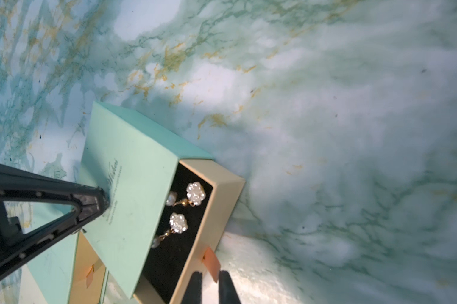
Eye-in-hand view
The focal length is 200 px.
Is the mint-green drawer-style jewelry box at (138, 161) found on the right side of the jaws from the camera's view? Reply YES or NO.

NO

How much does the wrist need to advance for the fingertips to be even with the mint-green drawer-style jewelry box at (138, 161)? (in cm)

About 4.3 centimeters along the axis.

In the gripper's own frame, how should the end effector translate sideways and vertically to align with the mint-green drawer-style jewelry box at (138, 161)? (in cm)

The gripper should go 3.9 centimeters left and 4.0 centimeters up.

